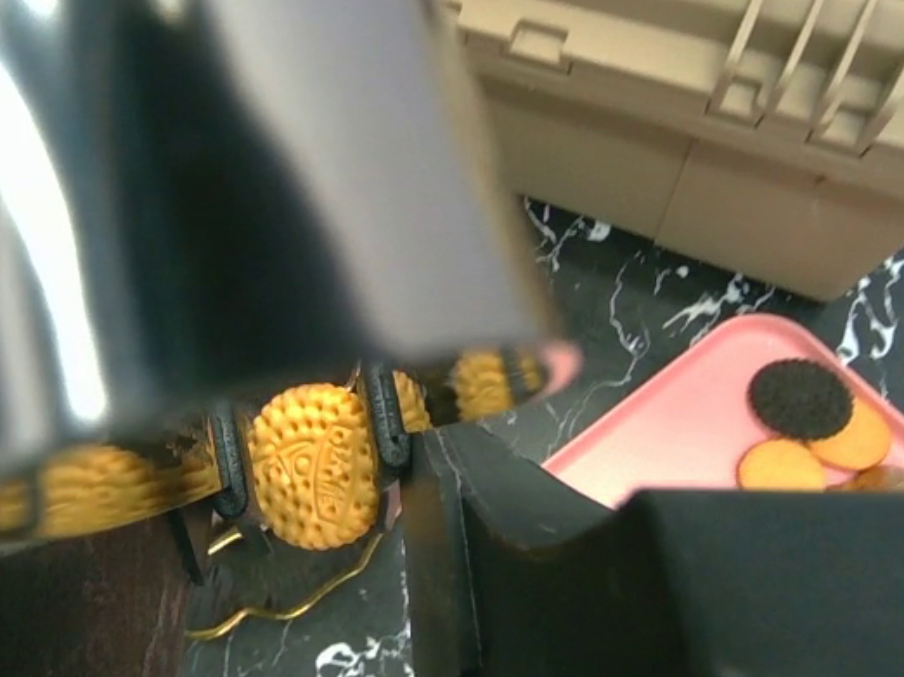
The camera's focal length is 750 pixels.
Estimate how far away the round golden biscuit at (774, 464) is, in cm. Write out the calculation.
Physical size: about 4.0 cm
Opposite edges: (740, 464), (820, 464)
Size in the image = 820 - 740 = 80 px
Distance from the camera = focal length * physical size / size in the image = 750 * 4.0 / 80 = 37.5 cm
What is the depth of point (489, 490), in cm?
8.5
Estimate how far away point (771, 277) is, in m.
0.43
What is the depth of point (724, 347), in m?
0.43
